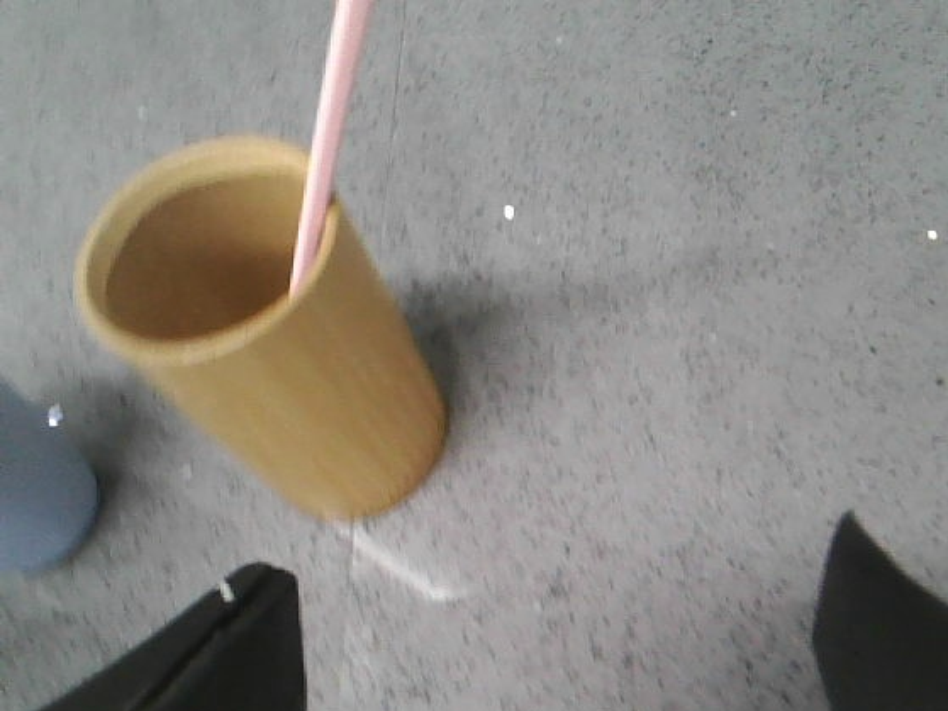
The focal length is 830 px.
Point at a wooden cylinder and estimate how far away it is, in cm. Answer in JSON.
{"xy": [311, 382], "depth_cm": 26.1}
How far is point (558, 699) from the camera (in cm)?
29.8
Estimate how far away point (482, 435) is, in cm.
35.4
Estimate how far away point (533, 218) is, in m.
0.408
